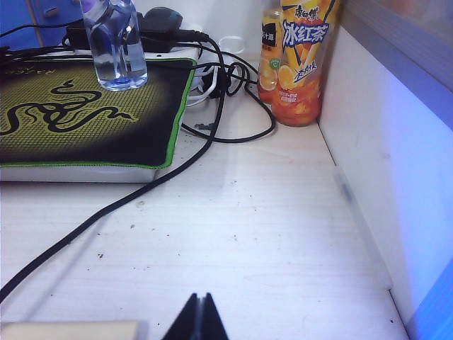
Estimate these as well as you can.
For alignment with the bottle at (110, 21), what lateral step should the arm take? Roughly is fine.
Left: 0.12 m
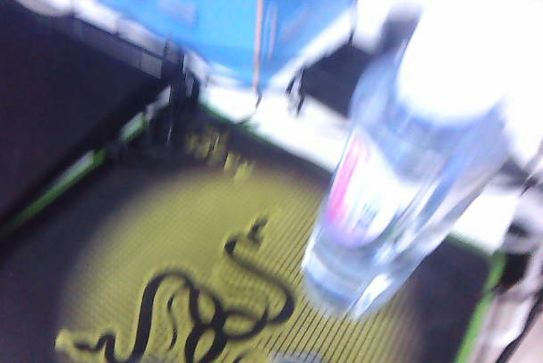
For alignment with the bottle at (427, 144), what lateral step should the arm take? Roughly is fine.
Right: 0.06 m
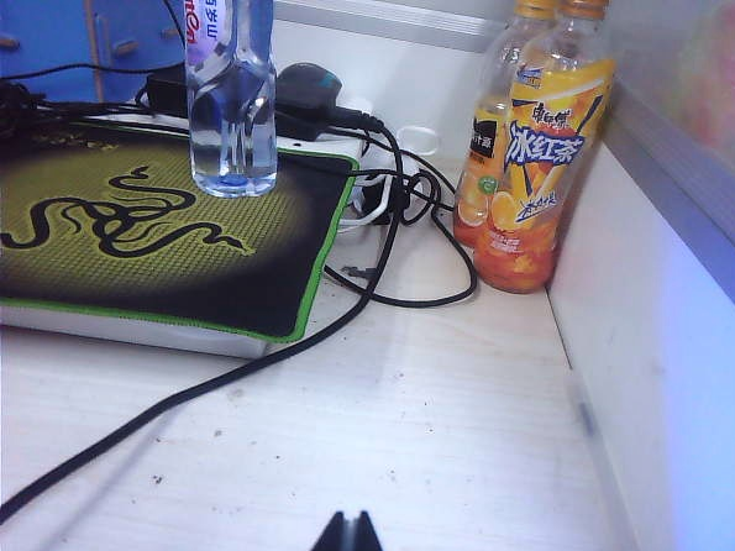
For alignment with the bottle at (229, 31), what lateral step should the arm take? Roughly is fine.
Left: 0.10 m
